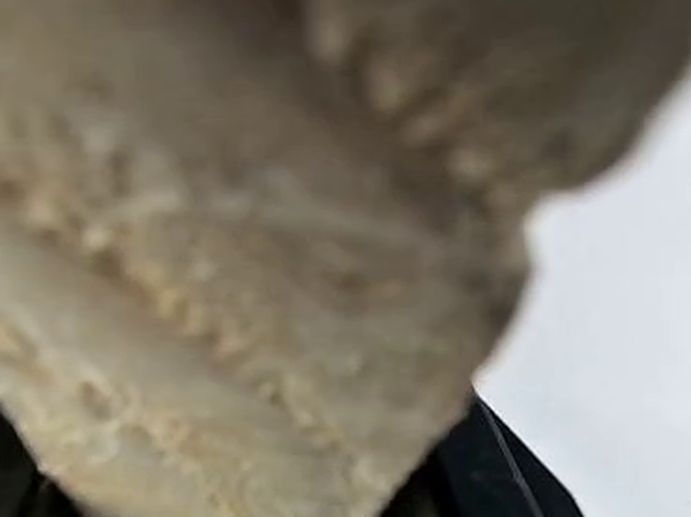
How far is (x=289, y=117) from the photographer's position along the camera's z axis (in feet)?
0.114

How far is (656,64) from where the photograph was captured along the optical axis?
0.125 ft

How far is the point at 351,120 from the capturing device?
3.6cm

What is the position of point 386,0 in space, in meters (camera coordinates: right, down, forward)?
(0.002, -0.014, 0.032)

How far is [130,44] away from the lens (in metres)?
0.031

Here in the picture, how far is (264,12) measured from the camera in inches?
1.22

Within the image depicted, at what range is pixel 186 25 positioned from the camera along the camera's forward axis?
0.031m

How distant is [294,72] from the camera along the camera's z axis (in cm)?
3.3

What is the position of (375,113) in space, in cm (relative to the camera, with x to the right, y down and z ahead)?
(0.2, -0.9, 3.6)

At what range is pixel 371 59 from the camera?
3.4cm

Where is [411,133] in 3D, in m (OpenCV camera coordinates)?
(0.004, -0.008, 0.038)

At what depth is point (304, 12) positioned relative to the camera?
31 millimetres
